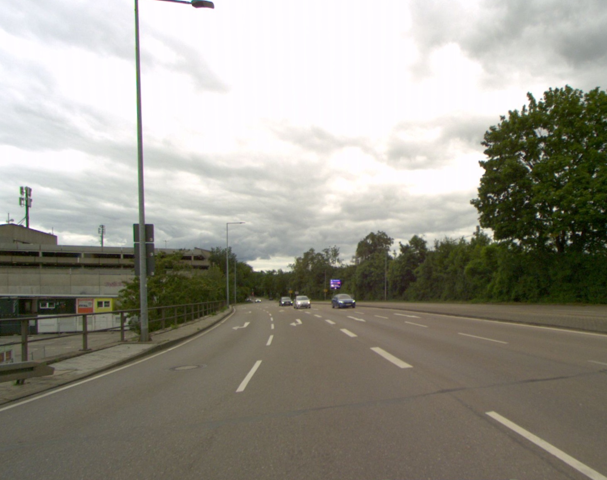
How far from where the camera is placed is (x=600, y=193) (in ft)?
64.0

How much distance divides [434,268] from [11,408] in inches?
1690

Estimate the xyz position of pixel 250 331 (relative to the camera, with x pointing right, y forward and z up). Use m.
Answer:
(-2.36, 18.47, -4.38)

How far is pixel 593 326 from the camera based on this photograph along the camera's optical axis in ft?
36.9

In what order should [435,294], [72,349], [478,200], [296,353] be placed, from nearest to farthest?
[296,353]
[478,200]
[435,294]
[72,349]

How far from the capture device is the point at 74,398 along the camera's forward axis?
7362 millimetres

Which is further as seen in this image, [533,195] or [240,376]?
[533,195]

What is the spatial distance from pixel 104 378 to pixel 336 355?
5.20m

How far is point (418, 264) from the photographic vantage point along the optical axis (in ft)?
174

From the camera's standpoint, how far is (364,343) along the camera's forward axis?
11.6 metres

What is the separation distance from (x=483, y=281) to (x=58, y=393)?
34.1 m

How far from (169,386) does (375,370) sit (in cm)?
400

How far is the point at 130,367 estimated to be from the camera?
10401 mm

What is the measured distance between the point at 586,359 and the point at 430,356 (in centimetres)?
348

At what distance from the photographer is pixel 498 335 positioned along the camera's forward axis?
11.6 metres

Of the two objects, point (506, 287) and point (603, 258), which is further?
point (506, 287)

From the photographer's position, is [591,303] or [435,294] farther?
[435,294]

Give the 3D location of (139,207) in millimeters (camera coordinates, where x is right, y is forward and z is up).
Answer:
(-4926, 13684, 901)

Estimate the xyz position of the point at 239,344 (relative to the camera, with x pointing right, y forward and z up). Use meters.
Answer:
(-2.13, 13.91, -3.75)

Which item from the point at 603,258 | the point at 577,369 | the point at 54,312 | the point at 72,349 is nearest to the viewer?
the point at 577,369

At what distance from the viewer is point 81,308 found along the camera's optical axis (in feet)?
232

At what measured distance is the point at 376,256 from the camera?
63678 mm

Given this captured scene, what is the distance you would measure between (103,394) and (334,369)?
427 cm
